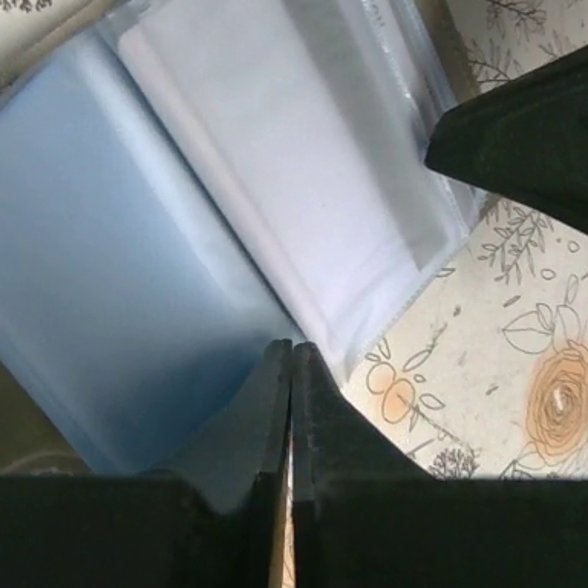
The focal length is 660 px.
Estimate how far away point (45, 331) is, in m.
0.110
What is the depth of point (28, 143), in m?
0.106
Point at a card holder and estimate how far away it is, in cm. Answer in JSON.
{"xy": [189, 201], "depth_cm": 12.4}
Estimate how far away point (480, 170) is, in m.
0.155
